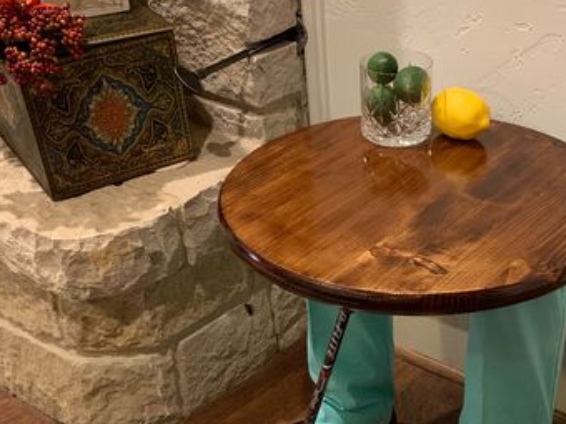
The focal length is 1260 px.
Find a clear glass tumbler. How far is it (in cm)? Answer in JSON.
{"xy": [397, 97], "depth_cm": 143.0}
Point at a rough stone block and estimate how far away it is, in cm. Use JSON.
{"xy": [57, 230], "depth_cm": 155.8}
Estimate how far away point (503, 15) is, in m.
1.517
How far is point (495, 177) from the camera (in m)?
1.407
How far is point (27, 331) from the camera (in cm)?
172.7
